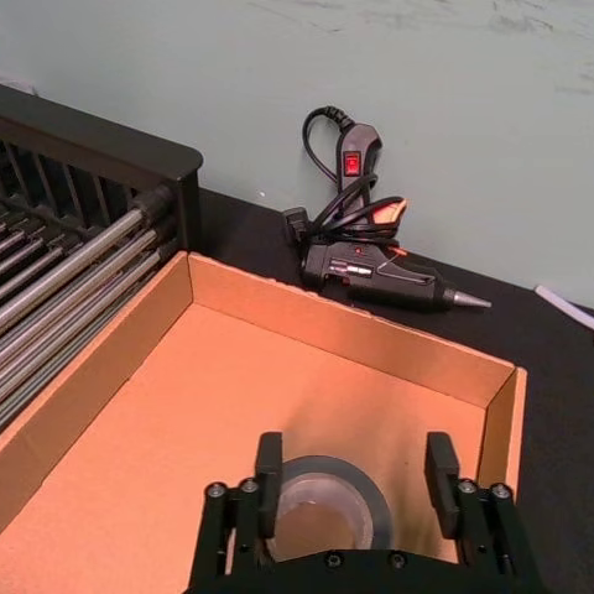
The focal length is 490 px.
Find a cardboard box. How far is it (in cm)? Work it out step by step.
Pixel: (83, 498)
Endpoints: (14, 422), (522, 426)
Span in pixels = √((522 - 14)² + (426 - 422)²) = 508 px
Actual span ≈ 21.9 cm
Distance = focal length × actual span / span in pixels = 490 × 21.9 / 508 = 21.1 cm
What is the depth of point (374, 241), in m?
0.309
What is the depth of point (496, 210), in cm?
32.2
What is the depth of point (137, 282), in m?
0.270
